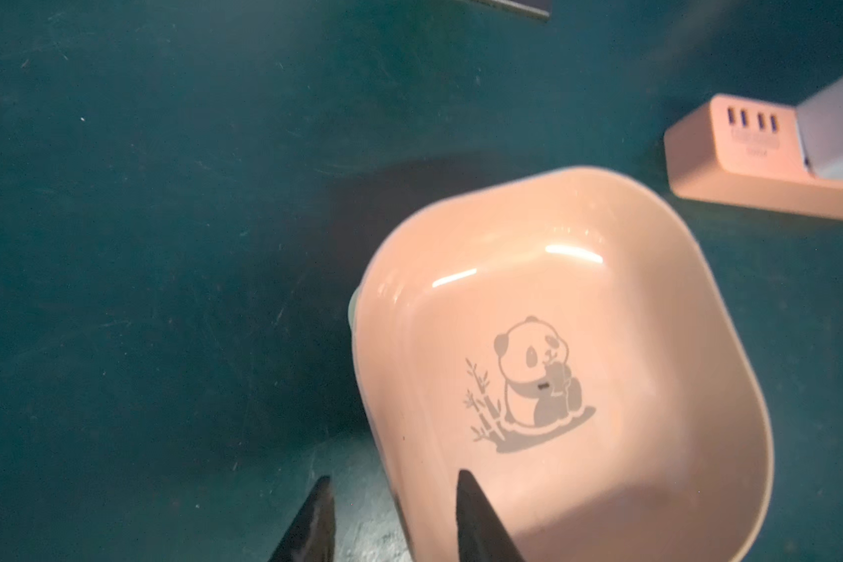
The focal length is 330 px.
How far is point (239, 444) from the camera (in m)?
0.16
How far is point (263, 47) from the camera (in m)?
0.20
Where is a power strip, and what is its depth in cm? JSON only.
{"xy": [734, 146], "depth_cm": 19.4}
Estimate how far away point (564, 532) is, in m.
0.15
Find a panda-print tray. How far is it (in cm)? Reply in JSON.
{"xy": [552, 366], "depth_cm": 16.1}
